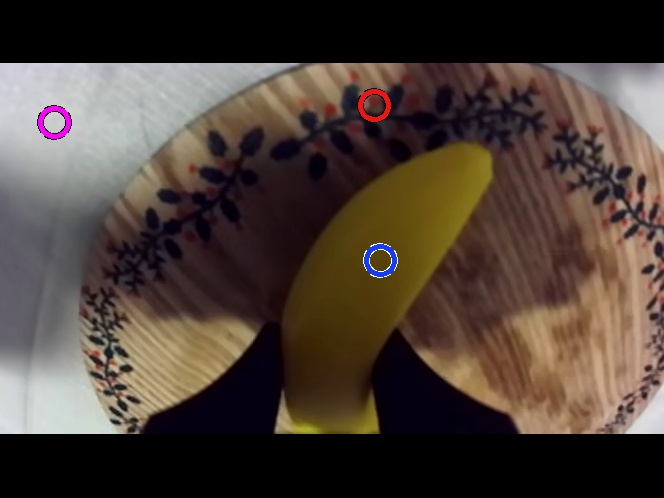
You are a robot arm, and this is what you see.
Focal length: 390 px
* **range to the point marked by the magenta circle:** 3.9 inches
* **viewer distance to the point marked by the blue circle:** 3.4 inches
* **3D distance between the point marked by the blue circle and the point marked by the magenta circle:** 4.7 inches
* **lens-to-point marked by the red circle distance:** 3.7 inches
